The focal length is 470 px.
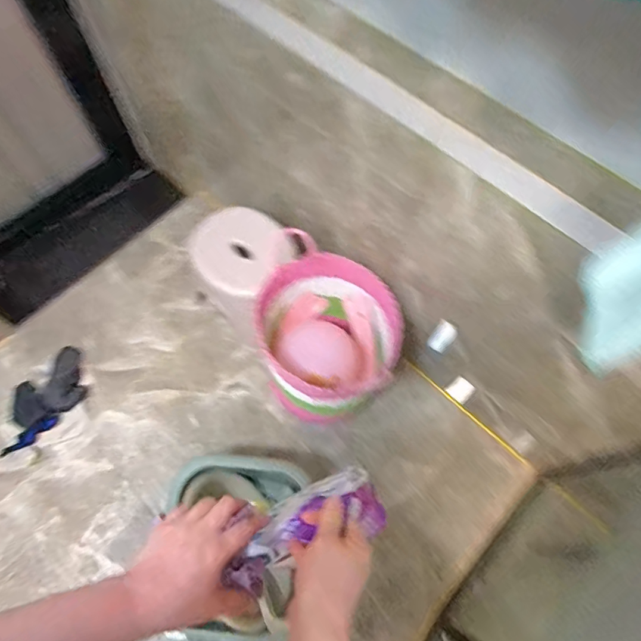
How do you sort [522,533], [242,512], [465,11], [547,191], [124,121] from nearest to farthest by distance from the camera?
[242,512], [465,11], [547,191], [522,533], [124,121]

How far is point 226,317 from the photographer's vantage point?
146.6 cm

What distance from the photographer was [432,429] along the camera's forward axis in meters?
1.331

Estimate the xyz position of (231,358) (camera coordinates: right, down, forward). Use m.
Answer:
(-0.269, 0.114, 1.412)

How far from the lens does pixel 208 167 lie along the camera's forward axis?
1.636 m

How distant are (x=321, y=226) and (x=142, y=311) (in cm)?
67.0

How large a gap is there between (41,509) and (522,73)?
146.0 centimetres

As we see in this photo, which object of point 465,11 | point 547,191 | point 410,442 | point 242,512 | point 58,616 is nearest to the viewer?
point 58,616

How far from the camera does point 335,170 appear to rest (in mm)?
1045

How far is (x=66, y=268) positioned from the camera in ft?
6.028

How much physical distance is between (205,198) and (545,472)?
1.335 m

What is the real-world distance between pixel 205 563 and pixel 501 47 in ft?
2.244

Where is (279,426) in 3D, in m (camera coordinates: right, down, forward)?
(-0.116, 0.295, 1.302)

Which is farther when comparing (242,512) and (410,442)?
(410,442)

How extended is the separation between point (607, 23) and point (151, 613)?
76.2 cm

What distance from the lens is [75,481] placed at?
1.287m

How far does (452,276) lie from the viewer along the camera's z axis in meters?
0.986

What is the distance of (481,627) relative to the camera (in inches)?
42.34

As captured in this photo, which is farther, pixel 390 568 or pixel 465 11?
pixel 390 568

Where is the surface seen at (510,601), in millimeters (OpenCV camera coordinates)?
(445, 660, 1084)

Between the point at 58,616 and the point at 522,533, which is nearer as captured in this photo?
the point at 58,616

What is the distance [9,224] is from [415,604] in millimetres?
1677

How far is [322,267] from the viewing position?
1.214 metres
